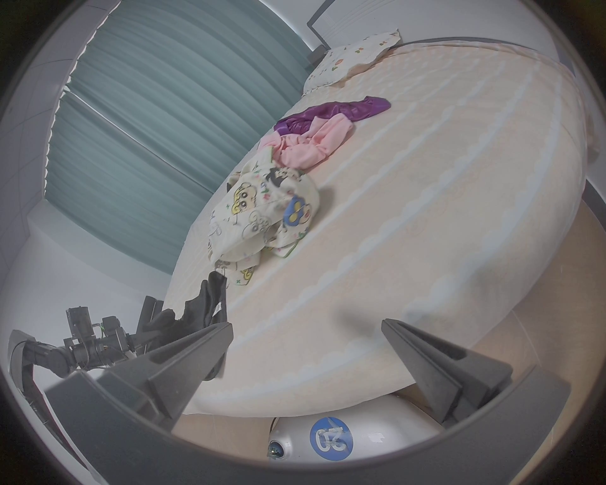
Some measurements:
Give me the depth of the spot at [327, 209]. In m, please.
about 0.233 m
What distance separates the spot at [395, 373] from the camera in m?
about 0.097 m
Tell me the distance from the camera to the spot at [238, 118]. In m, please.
about 1.213 m
